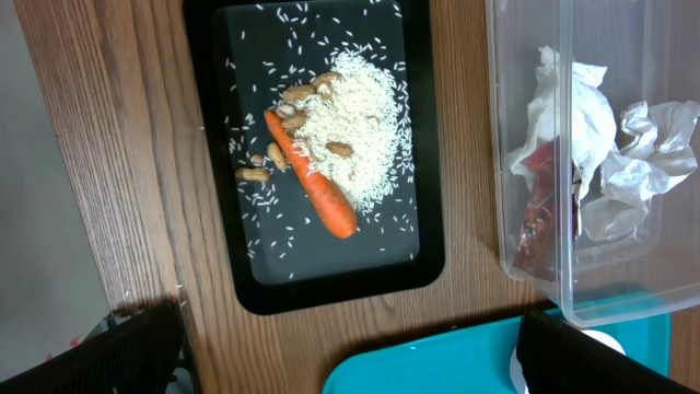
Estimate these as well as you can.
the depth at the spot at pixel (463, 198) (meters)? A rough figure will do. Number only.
0.36
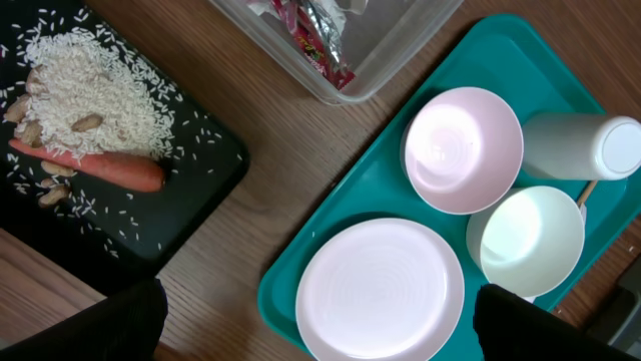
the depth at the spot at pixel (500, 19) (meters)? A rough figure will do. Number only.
0.33
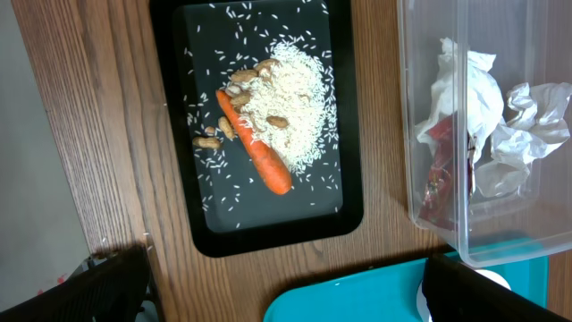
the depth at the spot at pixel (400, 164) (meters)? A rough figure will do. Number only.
0.36
